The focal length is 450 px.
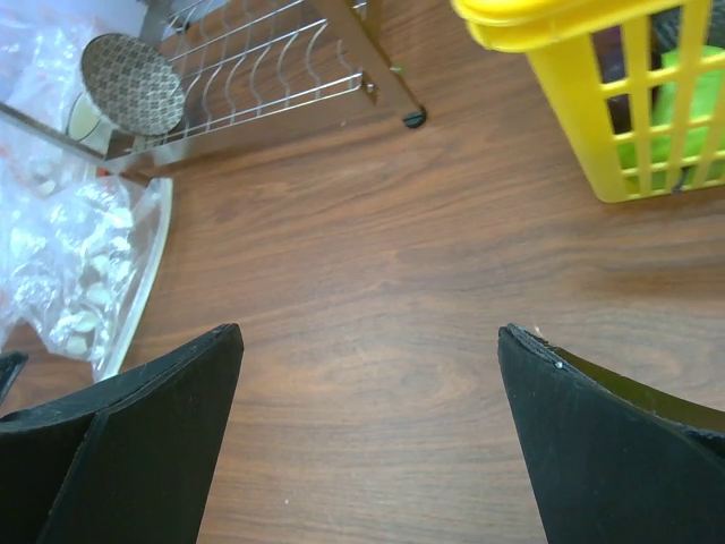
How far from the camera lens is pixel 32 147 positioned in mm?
616

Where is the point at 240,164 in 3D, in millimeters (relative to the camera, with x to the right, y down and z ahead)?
(-155, -135, 526)

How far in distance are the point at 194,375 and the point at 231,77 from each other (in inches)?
21.99

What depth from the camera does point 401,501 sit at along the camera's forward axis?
0.339 metres

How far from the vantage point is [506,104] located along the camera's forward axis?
14.74 inches

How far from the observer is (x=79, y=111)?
1.932 feet

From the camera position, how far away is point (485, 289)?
0.347 m

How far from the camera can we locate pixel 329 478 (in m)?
0.373

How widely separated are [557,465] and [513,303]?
24.2cm

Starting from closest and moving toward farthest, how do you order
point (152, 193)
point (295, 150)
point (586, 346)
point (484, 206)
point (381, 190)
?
point (586, 346) → point (484, 206) → point (381, 190) → point (295, 150) → point (152, 193)

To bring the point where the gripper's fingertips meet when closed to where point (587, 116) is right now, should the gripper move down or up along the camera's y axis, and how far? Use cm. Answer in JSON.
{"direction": "up", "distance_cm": 8.8}

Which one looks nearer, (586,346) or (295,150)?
(586,346)

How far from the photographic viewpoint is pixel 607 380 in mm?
94

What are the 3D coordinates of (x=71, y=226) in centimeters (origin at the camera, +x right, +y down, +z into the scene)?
(-39.4, -7.0, 58.0)

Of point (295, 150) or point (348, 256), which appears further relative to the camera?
point (295, 150)

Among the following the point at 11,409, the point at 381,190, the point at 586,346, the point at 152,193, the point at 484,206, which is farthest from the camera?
the point at 11,409

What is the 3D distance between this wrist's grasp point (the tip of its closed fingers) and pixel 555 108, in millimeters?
128

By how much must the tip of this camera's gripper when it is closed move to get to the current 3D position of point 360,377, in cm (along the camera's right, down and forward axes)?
(-0.8, 6.7, 23.2)

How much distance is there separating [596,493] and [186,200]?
0.571 meters

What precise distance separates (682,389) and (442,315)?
165 millimetres

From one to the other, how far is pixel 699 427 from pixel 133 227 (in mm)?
582

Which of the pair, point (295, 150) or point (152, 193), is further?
point (152, 193)

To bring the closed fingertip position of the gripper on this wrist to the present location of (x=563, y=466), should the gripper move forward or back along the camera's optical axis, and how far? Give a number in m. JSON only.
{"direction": "back", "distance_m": 0.051}

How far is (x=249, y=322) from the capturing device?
1.507 ft

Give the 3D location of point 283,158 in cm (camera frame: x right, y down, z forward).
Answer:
(-9.7, -13.4, 49.3)

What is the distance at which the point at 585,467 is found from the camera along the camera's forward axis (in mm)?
89

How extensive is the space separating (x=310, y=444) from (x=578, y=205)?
0.962 feet
